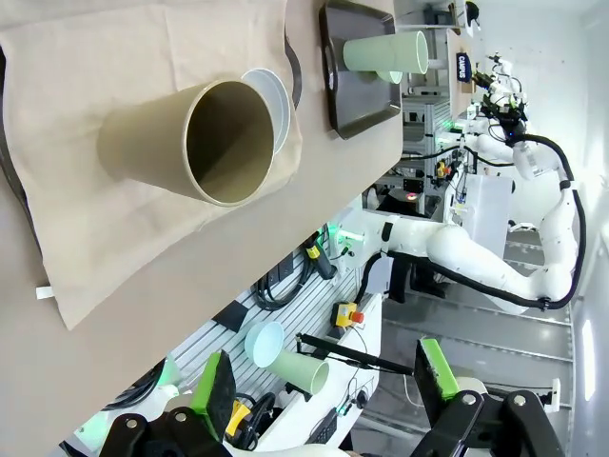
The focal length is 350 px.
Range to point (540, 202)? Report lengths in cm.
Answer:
About 408.0 centimeters from the camera.
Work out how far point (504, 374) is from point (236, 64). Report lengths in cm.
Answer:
Roughly 397.2 centimeters in a straight line.
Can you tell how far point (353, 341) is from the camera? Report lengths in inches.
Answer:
46.8 inches.
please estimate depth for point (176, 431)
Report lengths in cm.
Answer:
Roughly 8.6 centimeters.
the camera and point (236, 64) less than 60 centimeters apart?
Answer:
Yes
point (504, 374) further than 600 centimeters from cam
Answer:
No
